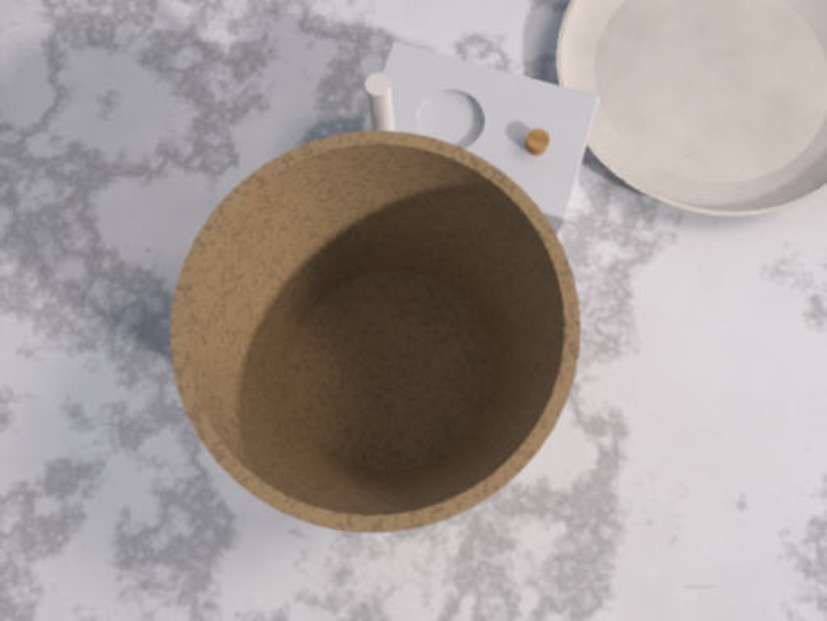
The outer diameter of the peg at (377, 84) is 0.9 cm.
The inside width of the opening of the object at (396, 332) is 12.1 cm.
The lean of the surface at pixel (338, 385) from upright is 90°.
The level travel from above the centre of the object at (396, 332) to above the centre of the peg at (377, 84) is 9.2 cm.
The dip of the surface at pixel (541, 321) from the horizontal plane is 84°.
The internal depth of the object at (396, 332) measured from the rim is 10.7 cm.
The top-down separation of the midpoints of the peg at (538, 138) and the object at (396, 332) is 10.7 cm.
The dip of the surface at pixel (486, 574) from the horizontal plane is 0°.
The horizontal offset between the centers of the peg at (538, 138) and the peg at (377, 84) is 6.5 cm.
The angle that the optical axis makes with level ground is 77°.
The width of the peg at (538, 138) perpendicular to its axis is 0.9 cm.
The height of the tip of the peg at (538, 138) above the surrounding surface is 0.6 cm.
